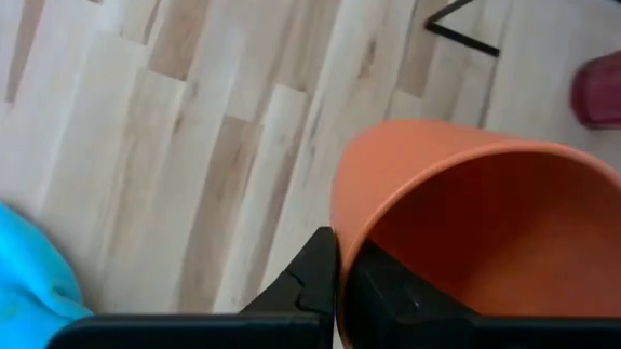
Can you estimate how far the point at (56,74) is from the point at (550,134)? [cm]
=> 45.0cm
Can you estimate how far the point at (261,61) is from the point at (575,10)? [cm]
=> 29.4cm
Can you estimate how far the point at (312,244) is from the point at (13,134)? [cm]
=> 35.8cm
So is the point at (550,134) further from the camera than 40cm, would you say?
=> no
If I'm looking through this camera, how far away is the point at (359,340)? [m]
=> 0.080m
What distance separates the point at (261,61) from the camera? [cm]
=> 38.0cm
